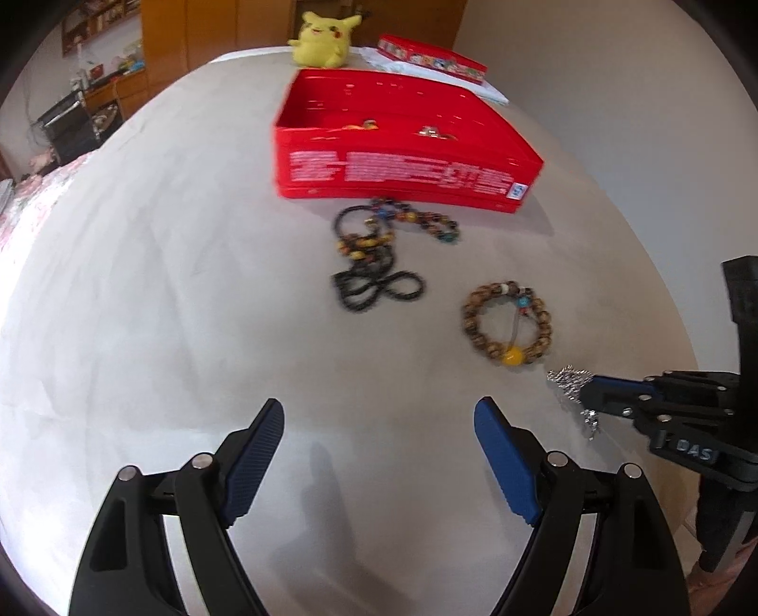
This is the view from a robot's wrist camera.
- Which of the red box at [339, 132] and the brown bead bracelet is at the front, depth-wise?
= red box
